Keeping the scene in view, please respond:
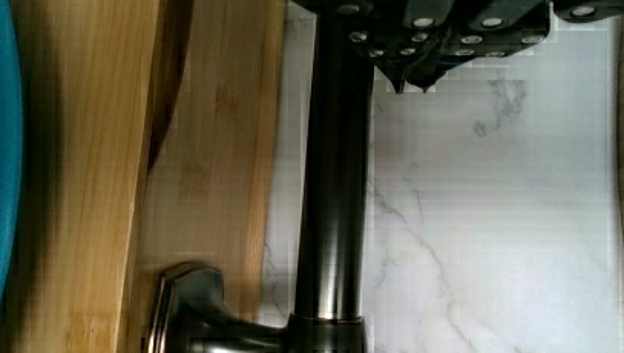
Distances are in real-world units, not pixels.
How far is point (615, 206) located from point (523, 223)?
0.136ft

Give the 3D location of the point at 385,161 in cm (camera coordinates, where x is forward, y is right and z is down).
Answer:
(23.6, 3.7, -0.7)

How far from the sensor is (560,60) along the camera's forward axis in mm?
228

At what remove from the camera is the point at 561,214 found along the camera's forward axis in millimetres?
223

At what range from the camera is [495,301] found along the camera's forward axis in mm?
224

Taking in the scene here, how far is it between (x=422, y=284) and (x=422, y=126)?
7.7 centimetres

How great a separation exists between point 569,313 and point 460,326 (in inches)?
1.93

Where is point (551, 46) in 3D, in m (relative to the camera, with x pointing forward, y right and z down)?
(0.229, 0.116, -0.063)

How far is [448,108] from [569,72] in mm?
59

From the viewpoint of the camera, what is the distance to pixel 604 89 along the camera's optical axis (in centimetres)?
22.5

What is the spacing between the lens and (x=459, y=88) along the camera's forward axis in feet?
0.765

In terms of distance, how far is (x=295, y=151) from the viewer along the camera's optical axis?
0.239m

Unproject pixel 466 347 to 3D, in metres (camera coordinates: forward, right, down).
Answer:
(0.222, 0.072, 0.080)

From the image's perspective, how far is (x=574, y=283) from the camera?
0.719 feet

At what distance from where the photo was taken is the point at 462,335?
22.5cm

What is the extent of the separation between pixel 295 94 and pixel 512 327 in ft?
0.504

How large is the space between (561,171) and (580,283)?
0.171 feet

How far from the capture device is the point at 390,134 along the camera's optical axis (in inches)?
9.34
